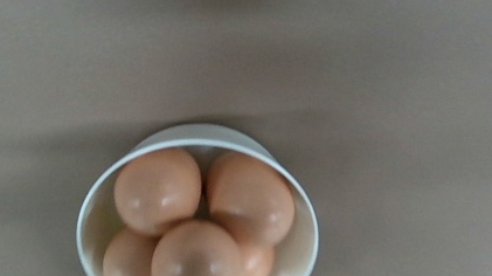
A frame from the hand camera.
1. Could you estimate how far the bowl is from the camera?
Depth: 21.3 centimeters.
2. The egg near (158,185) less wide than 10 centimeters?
yes
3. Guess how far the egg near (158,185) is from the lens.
20.9 centimeters, roughly.
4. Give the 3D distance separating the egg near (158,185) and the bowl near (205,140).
Roughly 3.0 centimeters.
